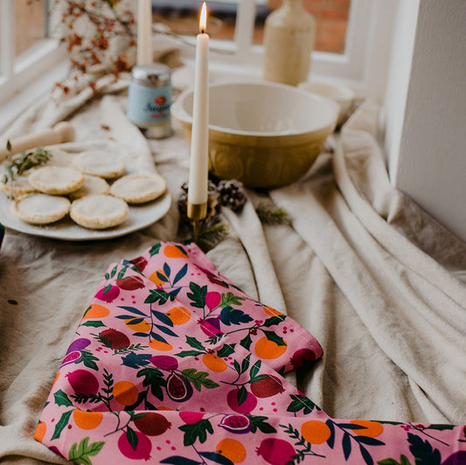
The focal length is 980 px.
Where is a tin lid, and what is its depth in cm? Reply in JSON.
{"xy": [152, 73], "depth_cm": 168.5}
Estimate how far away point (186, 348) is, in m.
1.175
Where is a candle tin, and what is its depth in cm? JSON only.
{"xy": [150, 100], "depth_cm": 171.2}
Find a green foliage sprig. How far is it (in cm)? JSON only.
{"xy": [272, 214], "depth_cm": 152.0}
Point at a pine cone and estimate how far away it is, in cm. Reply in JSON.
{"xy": [232, 194], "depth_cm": 152.2}
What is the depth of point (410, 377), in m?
1.226
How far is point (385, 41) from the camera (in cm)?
202.3
